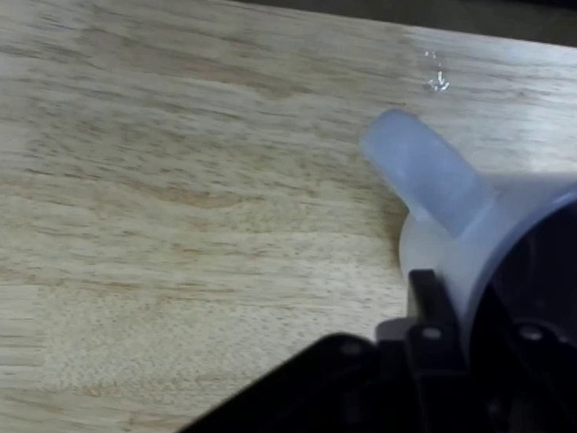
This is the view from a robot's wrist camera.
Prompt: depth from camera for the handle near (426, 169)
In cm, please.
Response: 18.5

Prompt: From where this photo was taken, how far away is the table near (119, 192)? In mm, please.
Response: 275

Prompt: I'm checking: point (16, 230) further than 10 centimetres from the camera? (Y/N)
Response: Y

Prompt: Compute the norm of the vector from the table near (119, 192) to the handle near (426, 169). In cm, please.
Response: 15.2

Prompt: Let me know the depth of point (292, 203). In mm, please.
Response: 271

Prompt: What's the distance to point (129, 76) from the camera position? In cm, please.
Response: 27.3

